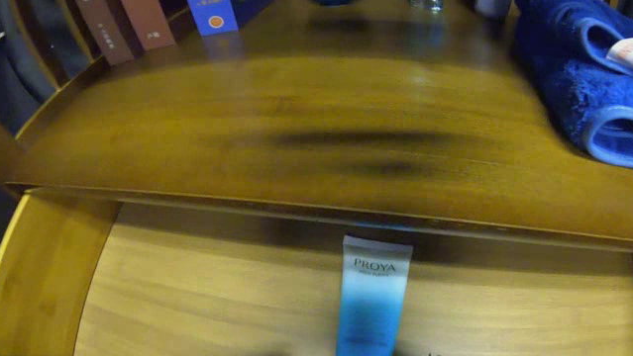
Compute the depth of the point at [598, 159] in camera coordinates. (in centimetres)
~11.9 cm

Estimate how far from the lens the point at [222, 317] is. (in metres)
~0.198 m

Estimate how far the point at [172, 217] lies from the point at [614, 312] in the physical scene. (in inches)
~15.3 in

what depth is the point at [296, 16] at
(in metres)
~0.258 m

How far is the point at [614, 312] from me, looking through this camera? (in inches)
~6.1 in

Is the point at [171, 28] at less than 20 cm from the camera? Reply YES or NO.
NO

